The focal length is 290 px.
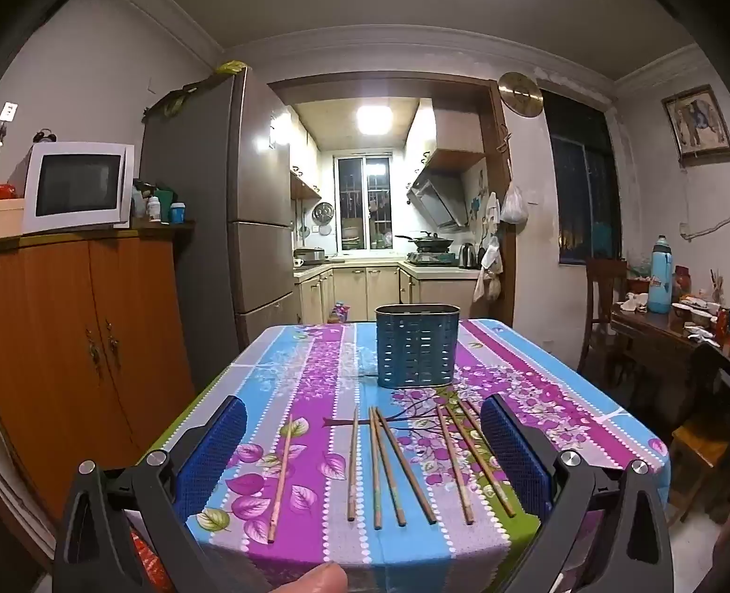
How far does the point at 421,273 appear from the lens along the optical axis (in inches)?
75.88

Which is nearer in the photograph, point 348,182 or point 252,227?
point 252,227

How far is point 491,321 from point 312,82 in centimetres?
173.2

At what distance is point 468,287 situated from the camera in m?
1.925

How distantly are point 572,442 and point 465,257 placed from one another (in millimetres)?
2039

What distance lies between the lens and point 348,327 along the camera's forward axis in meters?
0.895

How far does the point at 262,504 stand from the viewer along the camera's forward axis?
24.1 centimetres

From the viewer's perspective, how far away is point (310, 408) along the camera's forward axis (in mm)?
449

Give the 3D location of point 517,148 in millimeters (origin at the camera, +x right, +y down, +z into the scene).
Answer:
(968, -957, 1487)

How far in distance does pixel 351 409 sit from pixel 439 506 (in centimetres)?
23.5

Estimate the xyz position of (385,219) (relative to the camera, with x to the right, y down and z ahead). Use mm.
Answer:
(281, -1067, 3886)

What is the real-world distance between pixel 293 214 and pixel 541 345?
3.127 meters

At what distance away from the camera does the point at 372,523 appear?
22.3 centimetres

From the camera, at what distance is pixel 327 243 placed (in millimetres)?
3781

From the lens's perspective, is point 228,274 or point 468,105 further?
point 468,105

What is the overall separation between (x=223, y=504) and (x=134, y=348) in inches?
28.82

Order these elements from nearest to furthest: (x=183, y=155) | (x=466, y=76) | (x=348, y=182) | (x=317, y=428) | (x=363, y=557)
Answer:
(x=363, y=557), (x=317, y=428), (x=183, y=155), (x=466, y=76), (x=348, y=182)

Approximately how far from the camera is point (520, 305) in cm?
164.4

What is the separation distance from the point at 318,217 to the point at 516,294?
280.2cm

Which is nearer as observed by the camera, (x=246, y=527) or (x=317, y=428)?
(x=246, y=527)

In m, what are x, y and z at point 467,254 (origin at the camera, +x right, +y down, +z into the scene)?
(0.810, -0.342, 2.189)

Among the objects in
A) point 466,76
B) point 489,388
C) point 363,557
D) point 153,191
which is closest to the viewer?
point 363,557

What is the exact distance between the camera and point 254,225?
1.091 metres
